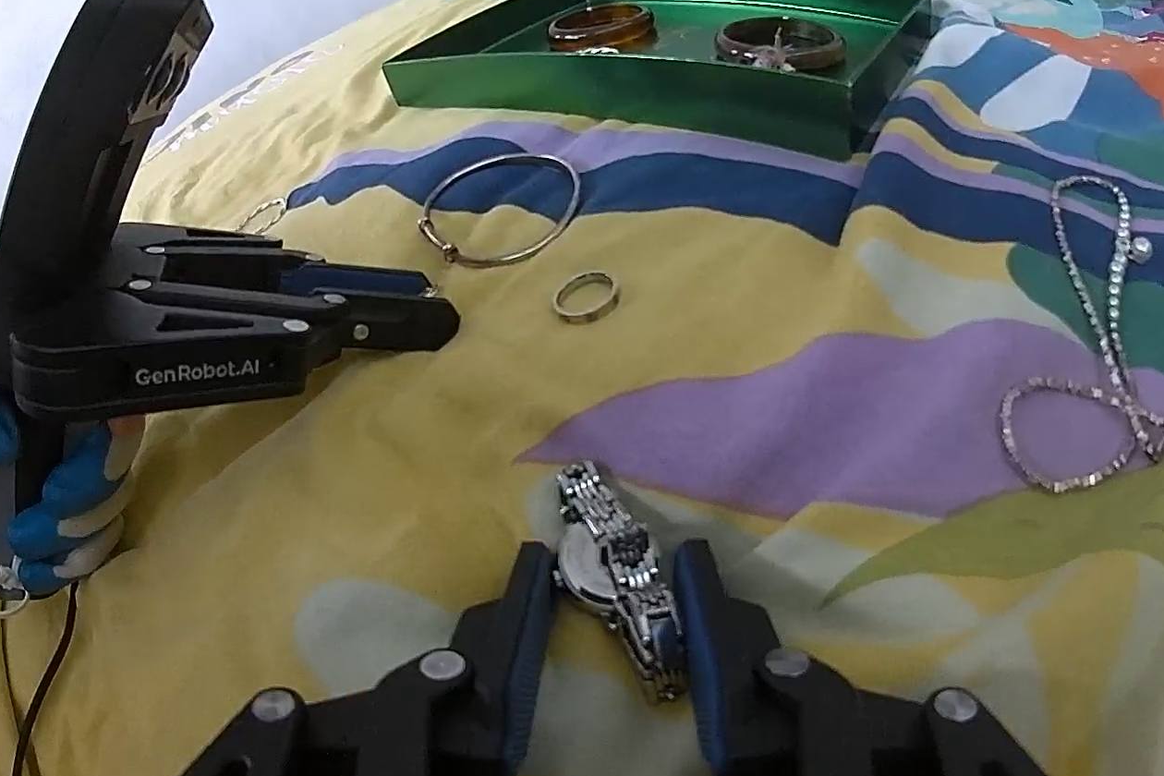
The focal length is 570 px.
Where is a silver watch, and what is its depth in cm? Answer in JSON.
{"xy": [610, 553], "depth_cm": 10.7}
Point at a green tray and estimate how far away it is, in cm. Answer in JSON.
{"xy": [491, 62], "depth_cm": 25.4}
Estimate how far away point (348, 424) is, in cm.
15.6
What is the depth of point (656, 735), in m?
0.085
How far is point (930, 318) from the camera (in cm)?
12.4
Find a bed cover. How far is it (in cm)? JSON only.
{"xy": [819, 333], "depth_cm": 13.2}
